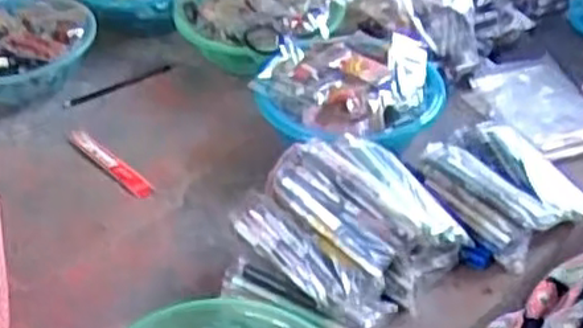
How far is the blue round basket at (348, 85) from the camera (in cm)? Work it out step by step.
Edges: (251, 82), (447, 100)
Actual size ≈ 24.5 cm
Size in pixels = √((447 − 251)² + (100 − 82)²) = 197 px
Focal length ≈ 840 px
Depth = focal length × actual size / size in pixels = 840 × 24.5 / 197 = 104.5 cm
